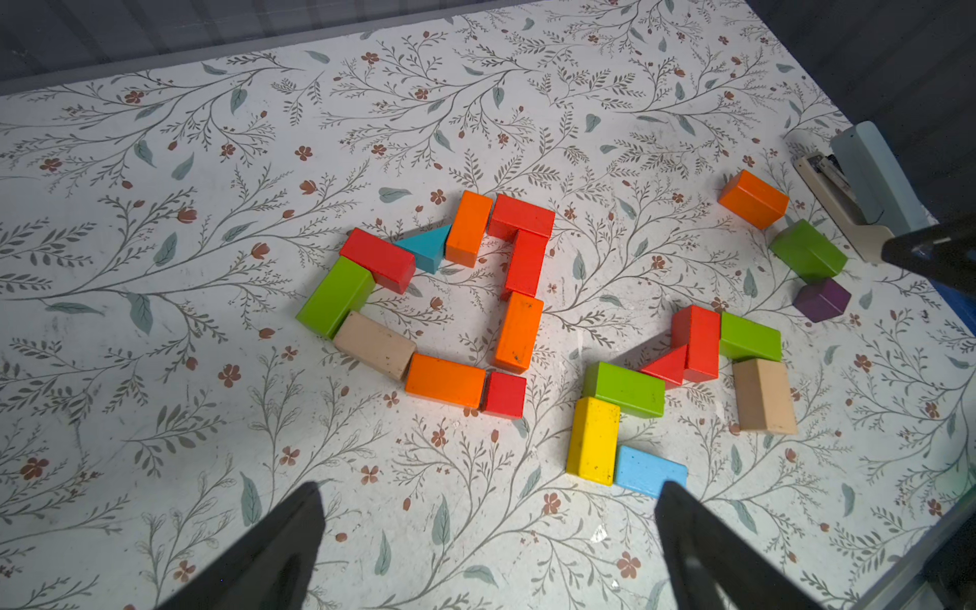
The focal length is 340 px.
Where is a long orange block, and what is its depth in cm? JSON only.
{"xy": [469, 225], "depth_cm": 31.6}
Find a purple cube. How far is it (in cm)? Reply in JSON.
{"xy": [821, 299], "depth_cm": 34.8}
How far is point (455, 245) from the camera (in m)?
0.308
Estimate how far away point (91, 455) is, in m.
0.245
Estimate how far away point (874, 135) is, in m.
0.387
